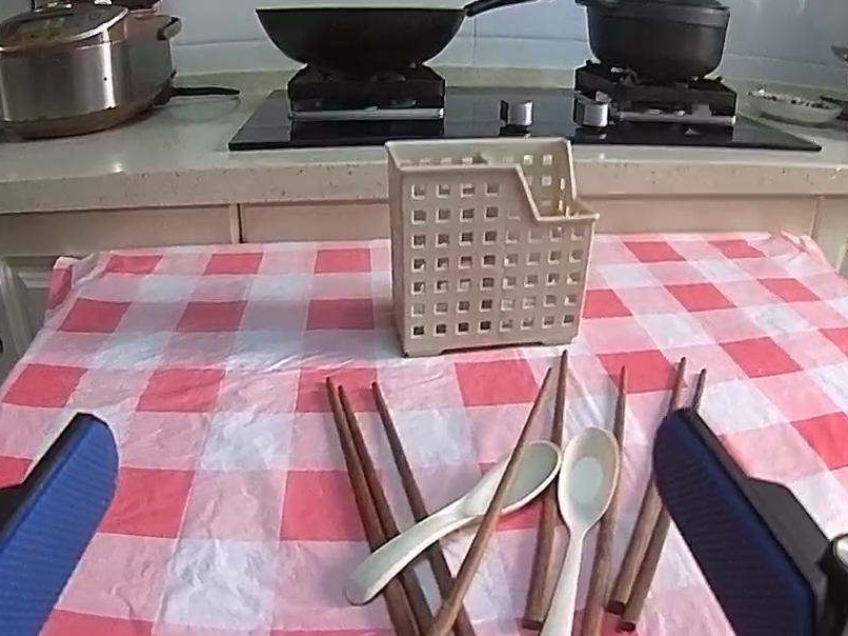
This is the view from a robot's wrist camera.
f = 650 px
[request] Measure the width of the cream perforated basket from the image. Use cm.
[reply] Roughly 14.9 centimeters.
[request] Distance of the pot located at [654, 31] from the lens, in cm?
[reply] Roughly 85.6 centimeters.
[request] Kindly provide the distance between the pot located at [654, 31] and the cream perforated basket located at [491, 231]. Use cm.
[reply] Roughly 58.7 centimeters.
